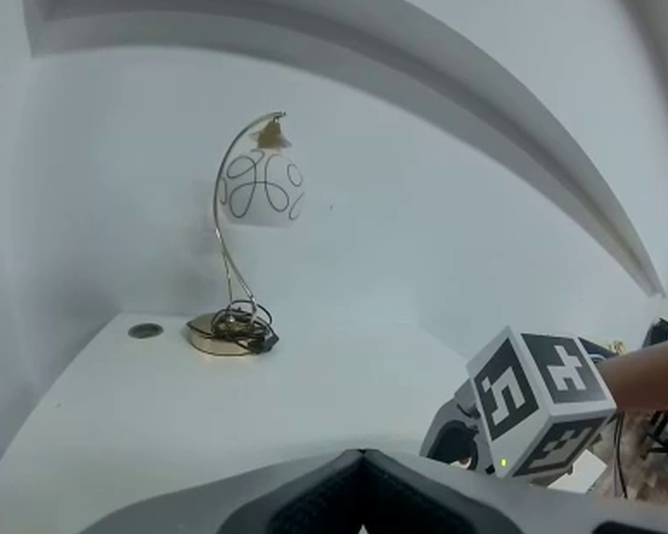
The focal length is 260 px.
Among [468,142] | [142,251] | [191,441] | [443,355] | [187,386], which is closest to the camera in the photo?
[191,441]

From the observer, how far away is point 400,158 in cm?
63.4

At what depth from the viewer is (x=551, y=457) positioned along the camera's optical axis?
0.323 ft

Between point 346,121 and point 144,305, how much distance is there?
608mm

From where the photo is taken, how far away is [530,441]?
0.095 metres

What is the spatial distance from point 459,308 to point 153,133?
938 mm

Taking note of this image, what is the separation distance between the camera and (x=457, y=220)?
2.369ft

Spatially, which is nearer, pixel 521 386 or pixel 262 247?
pixel 521 386

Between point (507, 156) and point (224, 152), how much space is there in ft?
2.616

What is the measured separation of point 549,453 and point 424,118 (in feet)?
2.400

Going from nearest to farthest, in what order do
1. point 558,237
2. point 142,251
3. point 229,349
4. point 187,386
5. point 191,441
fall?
point 191,441 → point 187,386 → point 229,349 → point 142,251 → point 558,237

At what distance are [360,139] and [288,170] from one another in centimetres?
28.6

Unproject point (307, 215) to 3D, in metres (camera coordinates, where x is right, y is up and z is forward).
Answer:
(-0.061, 0.118, 0.603)

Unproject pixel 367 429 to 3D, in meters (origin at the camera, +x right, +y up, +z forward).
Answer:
(0.041, -0.207, 0.289)

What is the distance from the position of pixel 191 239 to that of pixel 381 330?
50.1 centimetres

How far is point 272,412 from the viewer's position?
11.85 inches

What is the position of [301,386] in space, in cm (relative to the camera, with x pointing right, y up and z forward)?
(-5.3, -18.1, 37.2)

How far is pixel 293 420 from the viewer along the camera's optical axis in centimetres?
28.9

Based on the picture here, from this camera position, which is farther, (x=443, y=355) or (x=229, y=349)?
(x=443, y=355)

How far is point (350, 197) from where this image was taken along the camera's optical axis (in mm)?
623

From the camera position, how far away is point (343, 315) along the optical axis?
682 millimetres

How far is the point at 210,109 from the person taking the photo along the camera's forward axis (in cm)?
49.8

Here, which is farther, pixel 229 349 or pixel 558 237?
pixel 558 237
